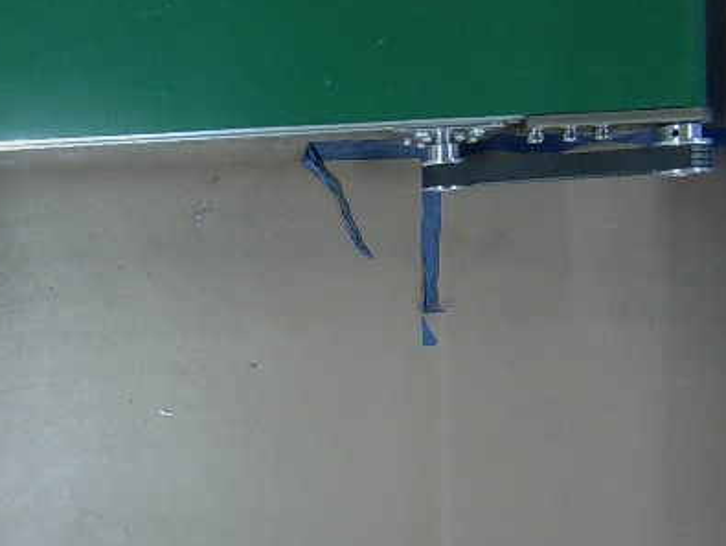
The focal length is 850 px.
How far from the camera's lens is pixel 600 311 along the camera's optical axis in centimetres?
44.6

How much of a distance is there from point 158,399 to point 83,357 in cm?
4.6

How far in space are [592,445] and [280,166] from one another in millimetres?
220

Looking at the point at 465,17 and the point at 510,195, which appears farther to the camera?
the point at 510,195

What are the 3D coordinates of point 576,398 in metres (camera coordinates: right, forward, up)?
(0.112, 0.447, -0.066)

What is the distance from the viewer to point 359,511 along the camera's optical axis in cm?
44.8

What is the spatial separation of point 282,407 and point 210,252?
0.294ft

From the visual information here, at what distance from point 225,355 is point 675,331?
9.27 inches

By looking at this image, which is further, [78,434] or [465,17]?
[78,434]

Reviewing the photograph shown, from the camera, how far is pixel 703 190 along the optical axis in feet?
1.455

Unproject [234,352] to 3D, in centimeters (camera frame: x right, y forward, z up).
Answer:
(-6.8, 44.5, -4.2)

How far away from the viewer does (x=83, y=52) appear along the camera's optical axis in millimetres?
370

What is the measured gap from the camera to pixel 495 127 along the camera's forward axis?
0.368m

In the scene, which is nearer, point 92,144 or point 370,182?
point 92,144

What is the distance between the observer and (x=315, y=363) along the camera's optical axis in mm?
445

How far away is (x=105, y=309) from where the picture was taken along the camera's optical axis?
1.455ft

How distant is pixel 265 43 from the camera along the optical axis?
37.0 cm

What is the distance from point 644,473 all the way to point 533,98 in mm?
211

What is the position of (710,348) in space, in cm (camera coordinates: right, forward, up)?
(18.1, 44.7, -3.9)

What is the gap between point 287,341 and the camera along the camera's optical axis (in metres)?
0.445

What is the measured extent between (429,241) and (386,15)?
0.399 feet
